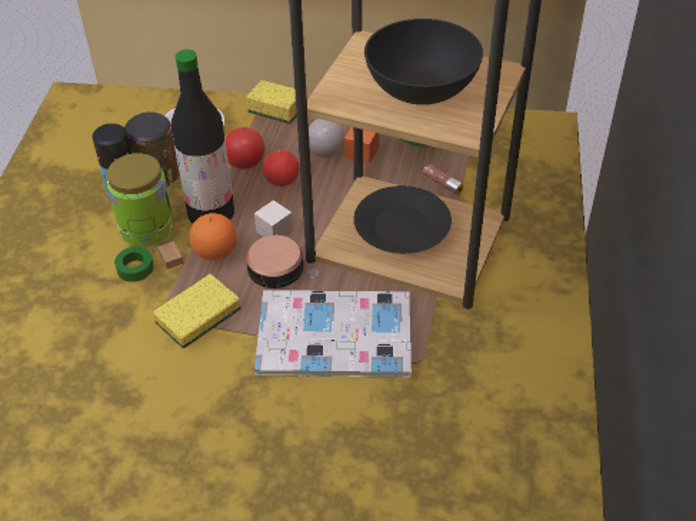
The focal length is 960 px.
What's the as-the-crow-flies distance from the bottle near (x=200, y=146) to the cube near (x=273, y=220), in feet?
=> 0.5
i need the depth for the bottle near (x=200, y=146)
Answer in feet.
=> 4.6
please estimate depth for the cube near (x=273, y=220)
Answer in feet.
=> 4.8
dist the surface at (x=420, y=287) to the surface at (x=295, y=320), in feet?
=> 0.6
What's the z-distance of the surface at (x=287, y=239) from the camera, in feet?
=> 4.8
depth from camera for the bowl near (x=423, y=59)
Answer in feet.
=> 4.3
